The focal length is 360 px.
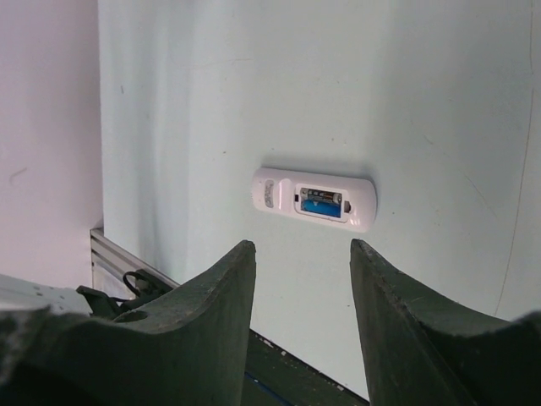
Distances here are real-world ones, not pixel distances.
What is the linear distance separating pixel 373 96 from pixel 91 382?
0.960ft

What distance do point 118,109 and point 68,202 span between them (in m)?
0.228

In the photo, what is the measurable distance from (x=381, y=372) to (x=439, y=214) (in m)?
0.207

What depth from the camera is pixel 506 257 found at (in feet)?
0.768

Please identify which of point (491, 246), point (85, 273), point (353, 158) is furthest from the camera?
point (85, 273)

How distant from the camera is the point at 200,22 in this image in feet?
1.466

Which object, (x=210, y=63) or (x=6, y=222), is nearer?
(x=210, y=63)

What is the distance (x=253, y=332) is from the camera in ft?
1.441

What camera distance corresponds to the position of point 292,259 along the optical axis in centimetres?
38.1

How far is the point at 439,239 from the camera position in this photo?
10.49 inches

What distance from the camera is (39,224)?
70.3cm

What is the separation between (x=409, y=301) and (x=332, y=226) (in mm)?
239

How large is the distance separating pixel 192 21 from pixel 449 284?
41.7 centimetres

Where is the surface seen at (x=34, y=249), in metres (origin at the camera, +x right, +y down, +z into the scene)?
(-0.433, 0.085, 0.706)

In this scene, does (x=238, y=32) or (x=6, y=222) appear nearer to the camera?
(x=238, y=32)

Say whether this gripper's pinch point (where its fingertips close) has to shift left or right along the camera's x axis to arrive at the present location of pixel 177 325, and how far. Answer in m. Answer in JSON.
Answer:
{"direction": "left", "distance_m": 0.029}

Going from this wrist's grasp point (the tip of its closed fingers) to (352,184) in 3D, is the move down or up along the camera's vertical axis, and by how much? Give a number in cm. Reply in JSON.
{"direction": "up", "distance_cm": 3.3}

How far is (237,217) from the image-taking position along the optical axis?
1.437ft

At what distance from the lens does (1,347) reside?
0.034 metres

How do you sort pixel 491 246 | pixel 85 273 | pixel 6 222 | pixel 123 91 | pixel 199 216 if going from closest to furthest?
pixel 491 246 → pixel 199 216 → pixel 123 91 → pixel 6 222 → pixel 85 273

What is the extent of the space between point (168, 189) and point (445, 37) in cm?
41.3

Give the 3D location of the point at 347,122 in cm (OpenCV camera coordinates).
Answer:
(6.7, -7.1, 31.4)

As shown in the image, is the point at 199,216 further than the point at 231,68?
Yes

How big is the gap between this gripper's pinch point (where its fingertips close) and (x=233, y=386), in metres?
0.062

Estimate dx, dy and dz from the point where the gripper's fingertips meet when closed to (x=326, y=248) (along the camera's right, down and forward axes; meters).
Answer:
(0.041, 0.026, 0.197)

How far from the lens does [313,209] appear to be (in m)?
0.325

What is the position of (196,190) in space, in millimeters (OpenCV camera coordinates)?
(-97, -16, 492)
